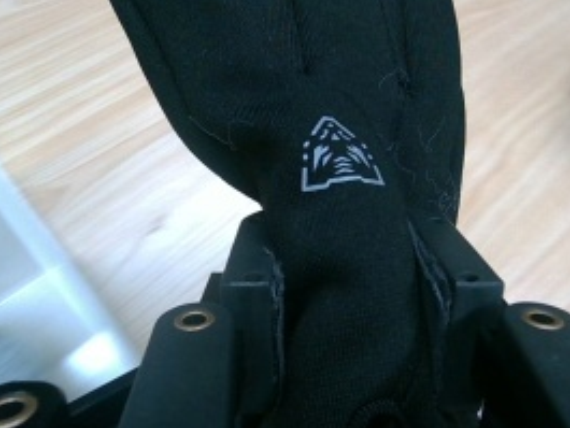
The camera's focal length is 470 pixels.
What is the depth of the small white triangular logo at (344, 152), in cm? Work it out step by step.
True span ≈ 1.4 cm
Endpoints: (302, 156), (368, 150)
Span in pixels = √((368 - 302)² + (156 - 150)²) = 66 px
Distance = focal length × true span / span in pixels = 470 × 1.4 / 66 = 10.0 cm
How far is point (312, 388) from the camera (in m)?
0.09
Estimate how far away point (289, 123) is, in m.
0.10
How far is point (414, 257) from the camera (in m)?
0.10
